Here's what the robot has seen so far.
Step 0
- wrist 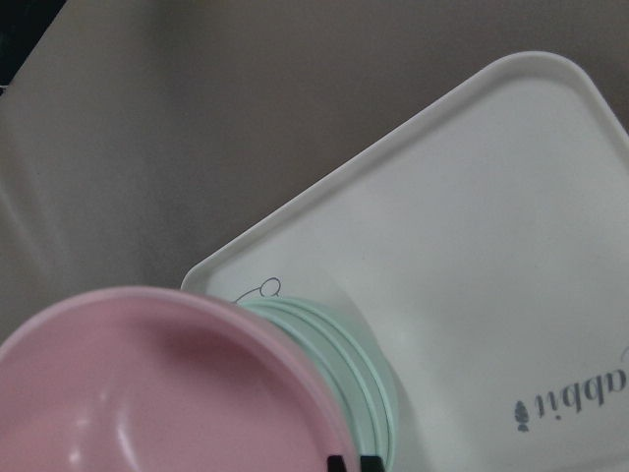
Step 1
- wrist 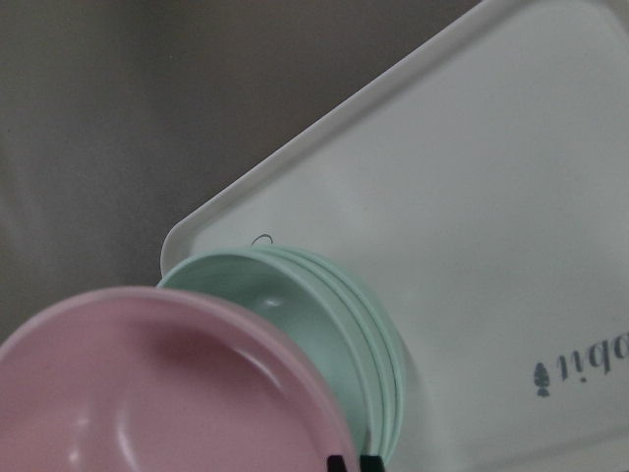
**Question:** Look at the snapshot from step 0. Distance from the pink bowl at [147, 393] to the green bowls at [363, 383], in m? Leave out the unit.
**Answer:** 0.116

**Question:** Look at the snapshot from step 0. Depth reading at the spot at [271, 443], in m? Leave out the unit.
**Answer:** 0.190

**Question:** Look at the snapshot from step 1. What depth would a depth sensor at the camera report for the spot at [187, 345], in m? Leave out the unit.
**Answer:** 0.195

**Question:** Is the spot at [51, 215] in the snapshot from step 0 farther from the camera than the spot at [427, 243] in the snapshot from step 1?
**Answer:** Yes

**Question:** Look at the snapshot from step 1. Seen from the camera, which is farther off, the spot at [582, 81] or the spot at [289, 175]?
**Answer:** spot at [289, 175]

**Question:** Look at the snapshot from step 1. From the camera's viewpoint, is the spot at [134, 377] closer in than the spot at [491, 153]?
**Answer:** Yes

